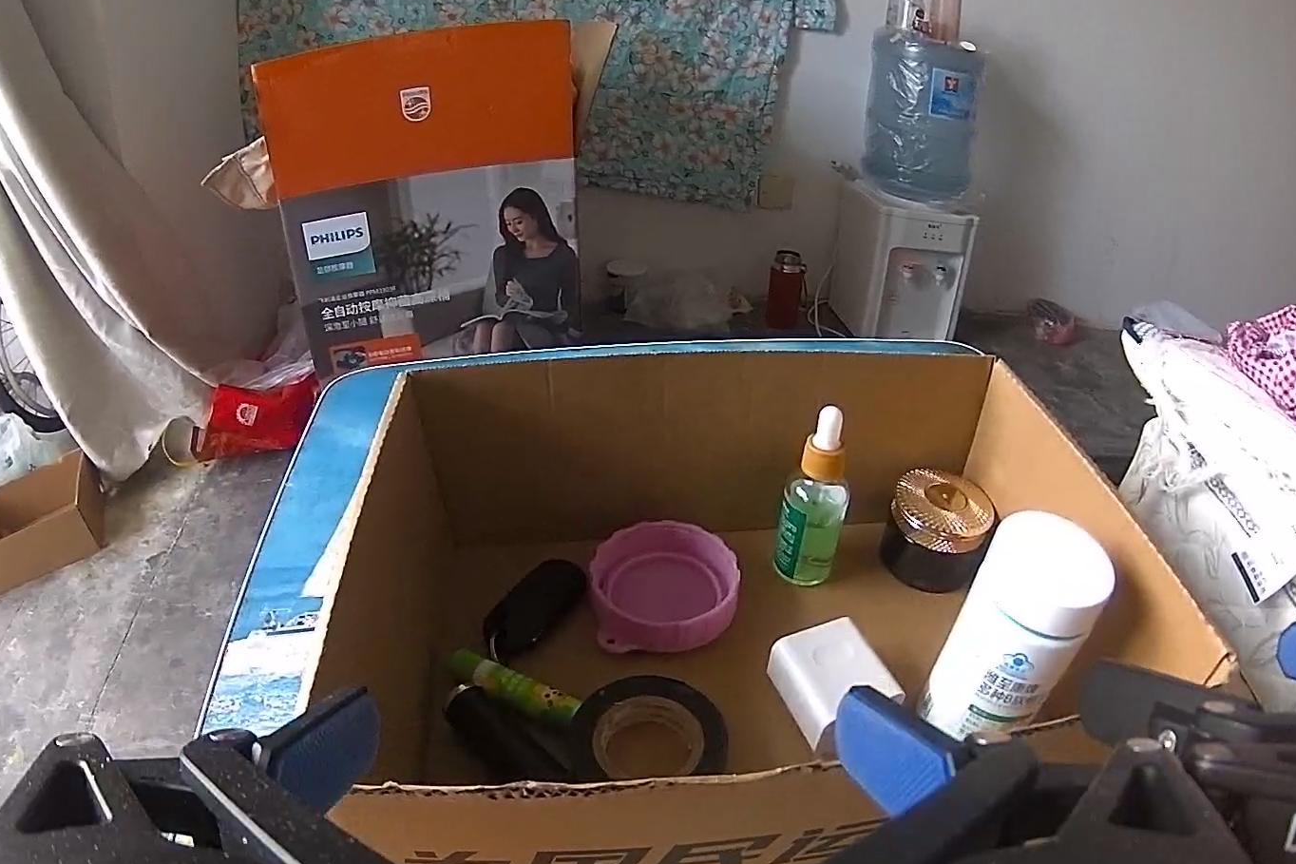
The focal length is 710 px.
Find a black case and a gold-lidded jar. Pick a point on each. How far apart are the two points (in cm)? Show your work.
Black case: at (534, 605), depth ≈ 34.9 cm
Gold-lidded jar: at (935, 530), depth ≈ 33.6 cm
Offset in the image plane ≈ 20.8 cm
Depth offset = 34.9 − 33.6 = 1.3 cm
Straight-line distance = √(offset in the image plane² + depth offset²) = √(20.8² + 1.3²) = 20.8 cm
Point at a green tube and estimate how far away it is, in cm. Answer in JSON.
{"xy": [511, 682], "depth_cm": 30.5}
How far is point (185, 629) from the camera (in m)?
0.952
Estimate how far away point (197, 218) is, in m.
1.151
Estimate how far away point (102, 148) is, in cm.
84.8
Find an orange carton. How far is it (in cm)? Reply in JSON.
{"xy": [431, 193], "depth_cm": 92.1}
